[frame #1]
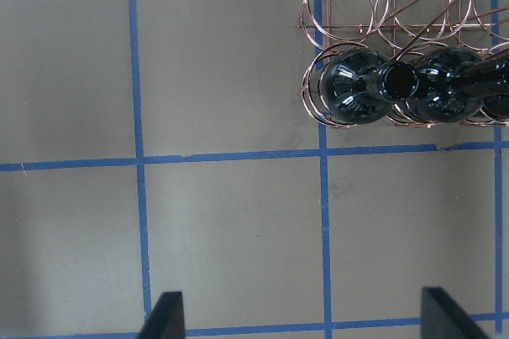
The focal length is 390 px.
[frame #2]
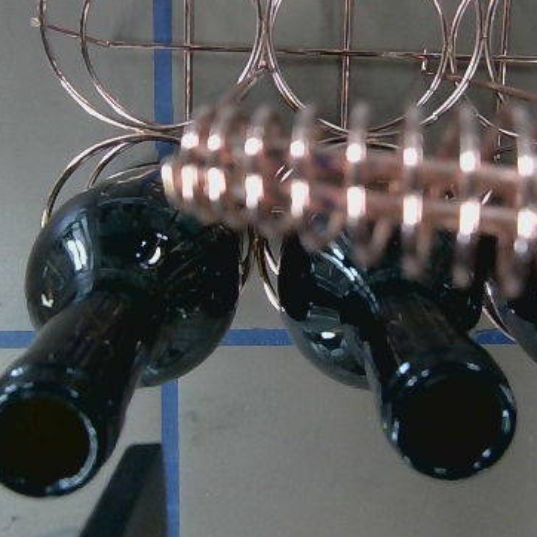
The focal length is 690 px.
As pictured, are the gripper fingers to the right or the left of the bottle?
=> right
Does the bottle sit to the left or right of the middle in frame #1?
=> right
